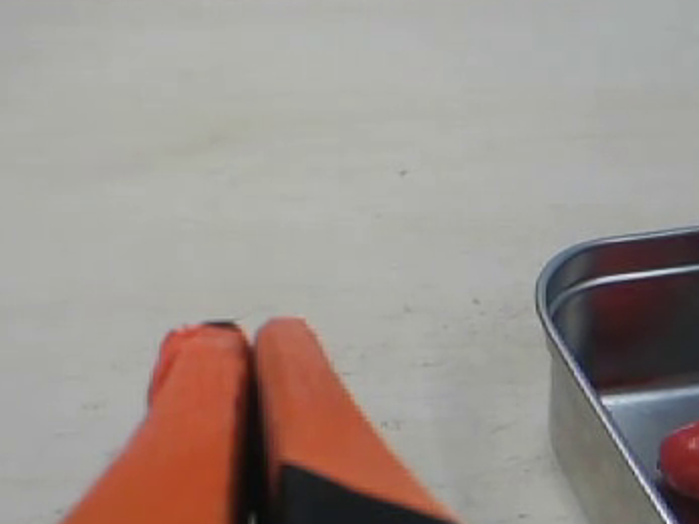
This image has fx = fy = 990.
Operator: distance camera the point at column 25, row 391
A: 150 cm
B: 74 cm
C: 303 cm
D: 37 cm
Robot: D
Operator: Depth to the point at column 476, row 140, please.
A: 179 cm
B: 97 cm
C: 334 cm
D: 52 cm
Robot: D
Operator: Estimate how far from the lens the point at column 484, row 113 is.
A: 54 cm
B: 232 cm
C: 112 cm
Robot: A
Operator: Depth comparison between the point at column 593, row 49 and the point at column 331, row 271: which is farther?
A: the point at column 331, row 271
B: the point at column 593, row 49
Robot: B
